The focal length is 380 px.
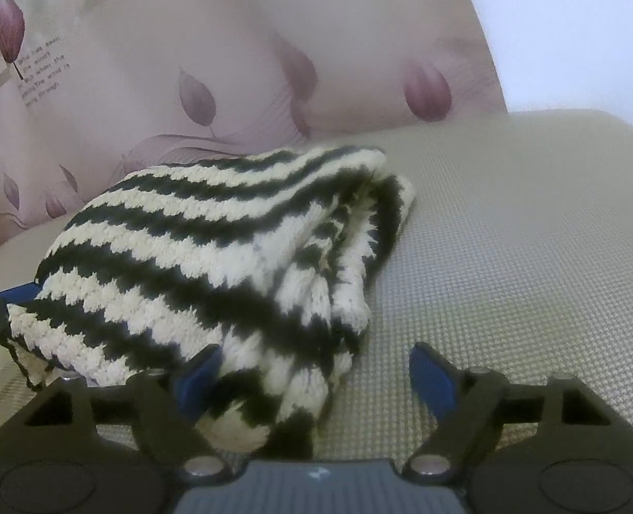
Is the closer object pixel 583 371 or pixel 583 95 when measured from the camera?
pixel 583 371

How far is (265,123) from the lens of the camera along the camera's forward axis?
1.604 ft

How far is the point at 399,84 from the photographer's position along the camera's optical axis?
16.55 inches

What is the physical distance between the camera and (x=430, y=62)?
1.315 feet

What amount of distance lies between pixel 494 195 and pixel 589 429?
0.760ft

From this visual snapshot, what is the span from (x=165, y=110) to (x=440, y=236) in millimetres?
439

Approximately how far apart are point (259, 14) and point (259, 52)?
0.056 meters

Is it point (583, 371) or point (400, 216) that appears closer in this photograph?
point (583, 371)

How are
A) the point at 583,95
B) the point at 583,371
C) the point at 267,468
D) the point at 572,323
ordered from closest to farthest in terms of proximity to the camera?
the point at 267,468, the point at 583,371, the point at 572,323, the point at 583,95

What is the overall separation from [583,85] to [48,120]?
0.776 metres

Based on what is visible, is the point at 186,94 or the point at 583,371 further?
the point at 186,94

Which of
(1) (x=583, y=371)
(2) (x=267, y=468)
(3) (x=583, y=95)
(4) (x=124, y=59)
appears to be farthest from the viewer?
(4) (x=124, y=59)

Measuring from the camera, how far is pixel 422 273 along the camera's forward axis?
0.209m

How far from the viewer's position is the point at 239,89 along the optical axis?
1.525 feet

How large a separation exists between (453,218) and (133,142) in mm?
483

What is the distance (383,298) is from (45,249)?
533 millimetres

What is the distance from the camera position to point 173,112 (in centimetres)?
49.5

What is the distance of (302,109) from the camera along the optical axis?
457 mm

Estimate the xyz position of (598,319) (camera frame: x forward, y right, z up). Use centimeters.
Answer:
(14.3, 13.2, -2.9)

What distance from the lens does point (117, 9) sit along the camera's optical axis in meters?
0.402

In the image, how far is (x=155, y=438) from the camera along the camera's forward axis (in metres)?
0.063

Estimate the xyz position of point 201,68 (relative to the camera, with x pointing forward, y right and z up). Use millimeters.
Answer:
(452, -152, 251)

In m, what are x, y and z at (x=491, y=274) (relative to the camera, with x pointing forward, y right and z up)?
(0.192, 0.094, -0.009)
